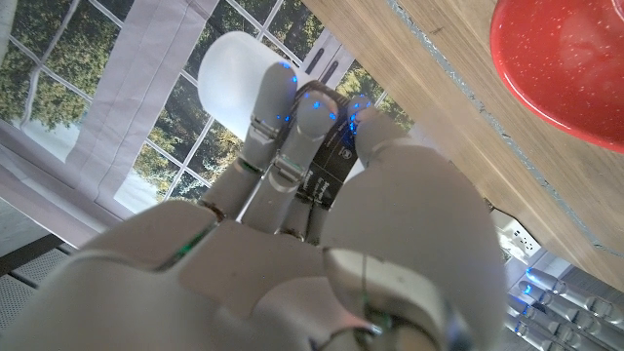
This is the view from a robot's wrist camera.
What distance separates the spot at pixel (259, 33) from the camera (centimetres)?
I'd say 53.5 cm.
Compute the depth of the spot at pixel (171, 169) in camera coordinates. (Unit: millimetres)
Looks like 610 mm.
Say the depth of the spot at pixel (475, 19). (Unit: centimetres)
23.1 cm from the camera.
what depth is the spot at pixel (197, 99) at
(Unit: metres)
0.569 m from the camera.
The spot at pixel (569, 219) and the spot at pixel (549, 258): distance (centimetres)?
Just about 34.5 cm.
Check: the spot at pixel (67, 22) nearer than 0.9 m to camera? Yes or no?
yes
